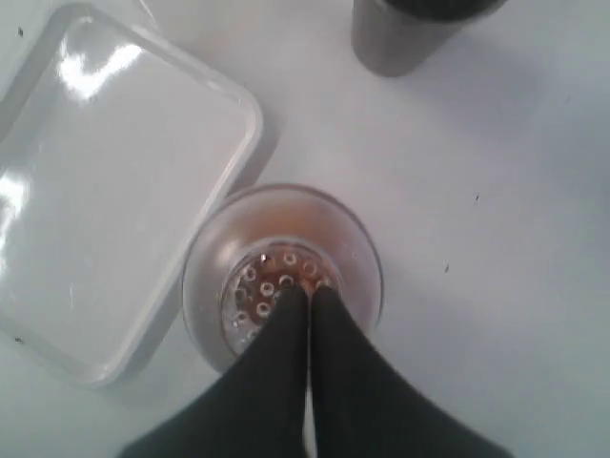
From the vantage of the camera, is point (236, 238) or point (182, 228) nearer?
point (236, 238)

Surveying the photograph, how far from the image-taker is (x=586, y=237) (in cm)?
35.3

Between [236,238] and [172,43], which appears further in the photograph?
[172,43]

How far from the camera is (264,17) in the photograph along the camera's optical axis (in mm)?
356

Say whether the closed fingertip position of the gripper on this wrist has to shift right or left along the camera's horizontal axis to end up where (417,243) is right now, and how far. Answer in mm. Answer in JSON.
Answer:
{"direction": "right", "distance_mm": 84}

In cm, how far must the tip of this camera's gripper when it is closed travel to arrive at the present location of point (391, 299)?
23.9

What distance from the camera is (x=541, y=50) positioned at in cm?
35.9

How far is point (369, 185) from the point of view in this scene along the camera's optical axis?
0.353 meters

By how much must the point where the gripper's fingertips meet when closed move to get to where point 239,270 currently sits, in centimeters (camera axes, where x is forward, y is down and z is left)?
(3.6, -1.3, 2.3)

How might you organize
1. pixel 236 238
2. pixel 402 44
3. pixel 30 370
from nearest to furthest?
pixel 236 238, pixel 402 44, pixel 30 370

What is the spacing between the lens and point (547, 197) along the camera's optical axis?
35.4cm

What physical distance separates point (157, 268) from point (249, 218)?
209 millimetres

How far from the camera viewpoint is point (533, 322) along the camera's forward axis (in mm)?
348

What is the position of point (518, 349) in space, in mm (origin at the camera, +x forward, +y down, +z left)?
(347, 104, -158)

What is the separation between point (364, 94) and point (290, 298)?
27.5 cm

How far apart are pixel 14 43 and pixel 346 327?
1.216 feet

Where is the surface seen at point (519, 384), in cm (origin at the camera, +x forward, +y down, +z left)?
(34.5, 12.8, -15.7)

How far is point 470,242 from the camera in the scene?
35.1 cm

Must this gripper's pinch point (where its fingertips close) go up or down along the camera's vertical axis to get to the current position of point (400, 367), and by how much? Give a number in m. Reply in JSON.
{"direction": "down", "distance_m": 0.083}

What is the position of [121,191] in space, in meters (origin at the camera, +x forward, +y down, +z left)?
(0.350, -0.012, 0.135)

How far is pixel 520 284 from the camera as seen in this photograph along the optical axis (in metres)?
0.350

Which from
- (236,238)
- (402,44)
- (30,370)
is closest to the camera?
(236,238)

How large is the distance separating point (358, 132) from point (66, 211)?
225mm

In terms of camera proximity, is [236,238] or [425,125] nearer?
[236,238]

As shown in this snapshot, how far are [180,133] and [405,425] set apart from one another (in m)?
0.320

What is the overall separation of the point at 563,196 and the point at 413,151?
0.383 feet

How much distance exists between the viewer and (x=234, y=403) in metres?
0.068
